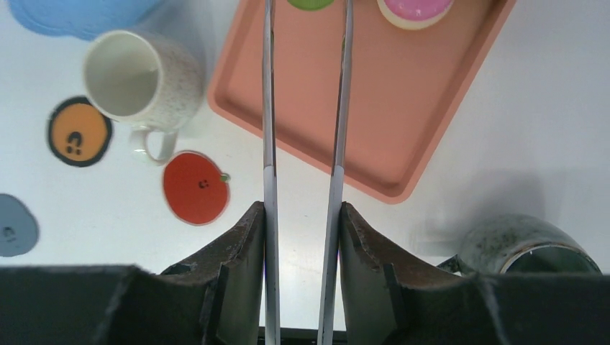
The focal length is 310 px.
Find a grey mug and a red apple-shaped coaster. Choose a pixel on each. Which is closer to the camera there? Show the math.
Grey mug: at (529, 248), depth ≈ 24.0 cm
Red apple-shaped coaster: at (196, 187), depth ≈ 36.3 cm
Comparison: 24.0 < 36.3
Closer: grey mug
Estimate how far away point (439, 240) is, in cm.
33.4
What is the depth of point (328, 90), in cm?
31.8
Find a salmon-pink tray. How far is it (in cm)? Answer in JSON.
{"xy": [403, 108], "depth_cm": 31.1}
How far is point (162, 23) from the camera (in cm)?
34.6
